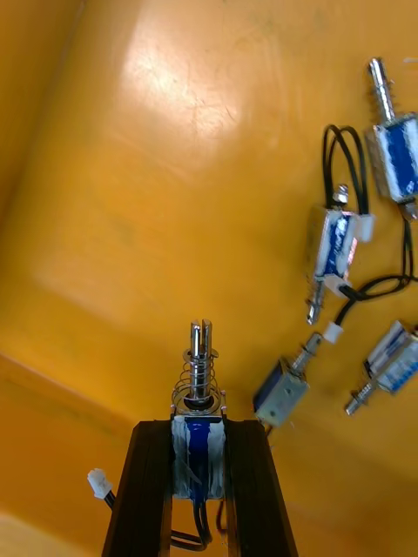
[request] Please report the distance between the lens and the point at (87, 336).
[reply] 18 centimetres
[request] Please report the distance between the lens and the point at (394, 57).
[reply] 13 centimetres
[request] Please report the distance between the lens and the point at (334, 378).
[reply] 17 centimetres
